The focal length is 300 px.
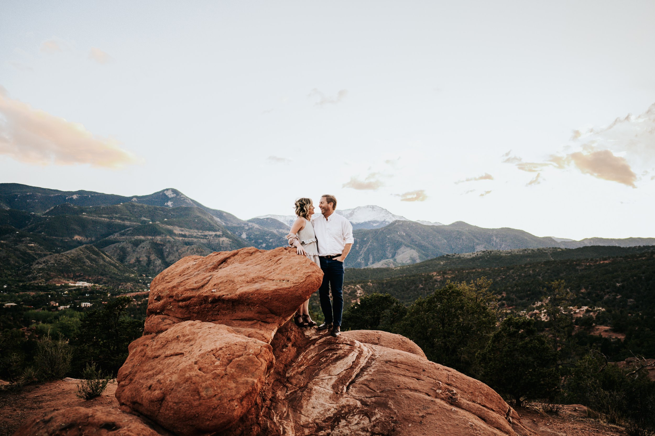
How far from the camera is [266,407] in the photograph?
713 cm

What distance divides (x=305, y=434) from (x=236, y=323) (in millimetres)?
3190

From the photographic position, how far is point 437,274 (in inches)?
3142

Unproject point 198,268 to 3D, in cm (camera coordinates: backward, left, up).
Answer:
(-1072, 466, -184)

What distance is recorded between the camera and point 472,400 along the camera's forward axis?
8.59 metres

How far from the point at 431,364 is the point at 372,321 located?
34.3 m

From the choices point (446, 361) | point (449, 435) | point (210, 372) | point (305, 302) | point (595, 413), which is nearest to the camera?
point (210, 372)

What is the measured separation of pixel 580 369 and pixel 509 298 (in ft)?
105

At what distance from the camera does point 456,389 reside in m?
8.70

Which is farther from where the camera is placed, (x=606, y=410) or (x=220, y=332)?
(x=606, y=410)

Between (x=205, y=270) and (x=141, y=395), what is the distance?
4909mm

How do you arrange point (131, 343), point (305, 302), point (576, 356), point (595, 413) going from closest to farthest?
point (131, 343), point (305, 302), point (595, 413), point (576, 356)

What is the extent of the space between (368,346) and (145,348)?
665cm

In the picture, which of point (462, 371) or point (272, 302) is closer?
point (272, 302)

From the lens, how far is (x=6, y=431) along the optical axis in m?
9.70

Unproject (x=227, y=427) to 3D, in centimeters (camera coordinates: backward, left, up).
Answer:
(-586, 198, -414)

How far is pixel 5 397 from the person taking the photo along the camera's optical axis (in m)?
13.9

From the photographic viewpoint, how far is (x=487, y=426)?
7.57 meters

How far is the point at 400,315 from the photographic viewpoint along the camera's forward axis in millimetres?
41031

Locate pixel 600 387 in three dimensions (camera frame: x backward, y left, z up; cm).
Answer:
(-2006, -1855, -1152)

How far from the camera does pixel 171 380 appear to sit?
5.74 metres

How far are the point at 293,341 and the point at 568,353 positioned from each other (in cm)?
4538
